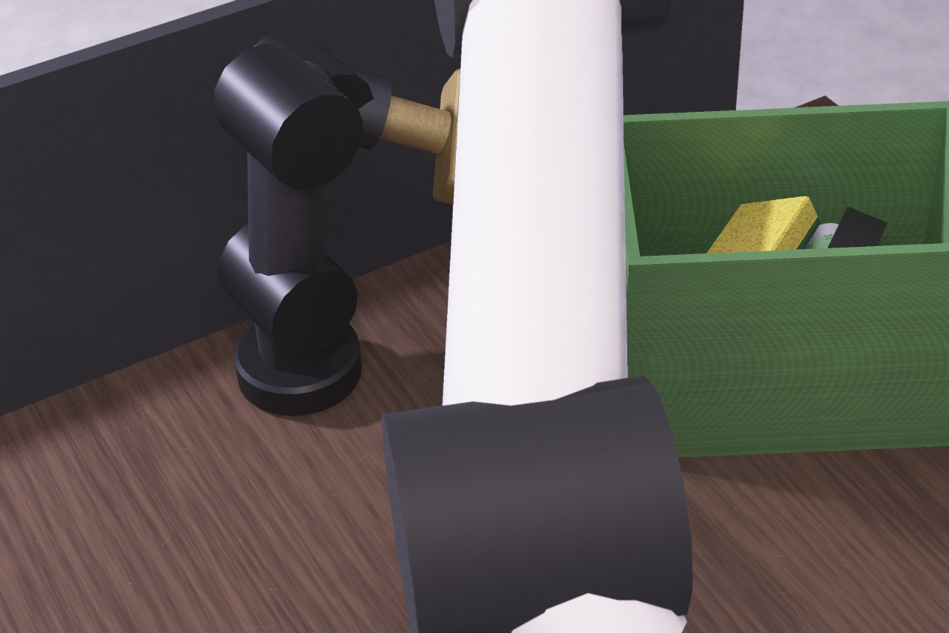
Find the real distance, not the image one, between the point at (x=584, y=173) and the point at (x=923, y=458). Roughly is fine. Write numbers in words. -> Seventy-nine centimetres
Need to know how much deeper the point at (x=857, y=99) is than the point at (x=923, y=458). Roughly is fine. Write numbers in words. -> One hundred forty-five centimetres
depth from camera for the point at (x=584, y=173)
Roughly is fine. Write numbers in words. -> Eighty-three centimetres
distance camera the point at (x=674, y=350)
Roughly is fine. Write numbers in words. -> One hundred forty-four centimetres
